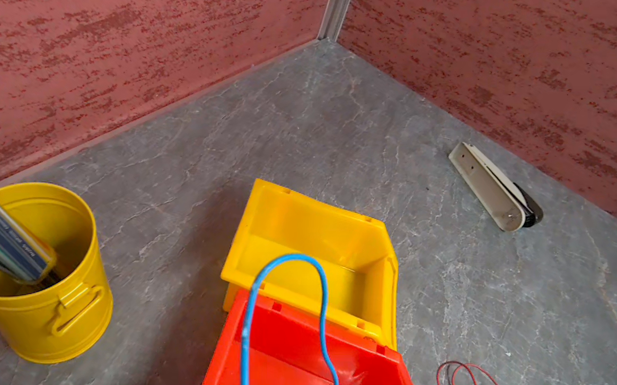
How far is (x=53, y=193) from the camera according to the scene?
9.74 inches

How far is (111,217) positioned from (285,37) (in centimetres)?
51.8

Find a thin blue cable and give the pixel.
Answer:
[244, 376]

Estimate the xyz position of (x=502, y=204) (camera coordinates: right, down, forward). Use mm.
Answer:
(273, 19, 578)

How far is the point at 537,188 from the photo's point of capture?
0.671m

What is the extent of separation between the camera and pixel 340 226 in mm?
390

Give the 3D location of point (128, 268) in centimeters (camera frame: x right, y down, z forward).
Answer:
(-18.9, 7.4, 34.2)

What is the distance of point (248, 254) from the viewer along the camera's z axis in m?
0.398

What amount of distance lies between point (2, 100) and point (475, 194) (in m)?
0.642

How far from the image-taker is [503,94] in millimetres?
742

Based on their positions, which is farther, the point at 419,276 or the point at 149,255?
the point at 419,276

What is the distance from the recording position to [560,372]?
0.441 metres

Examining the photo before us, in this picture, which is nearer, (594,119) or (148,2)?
(148,2)

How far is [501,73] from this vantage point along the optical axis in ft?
2.397

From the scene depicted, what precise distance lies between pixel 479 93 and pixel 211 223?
1.947 feet

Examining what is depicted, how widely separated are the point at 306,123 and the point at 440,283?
0.976ft

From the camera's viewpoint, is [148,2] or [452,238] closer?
[148,2]

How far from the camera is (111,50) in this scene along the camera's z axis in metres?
0.418
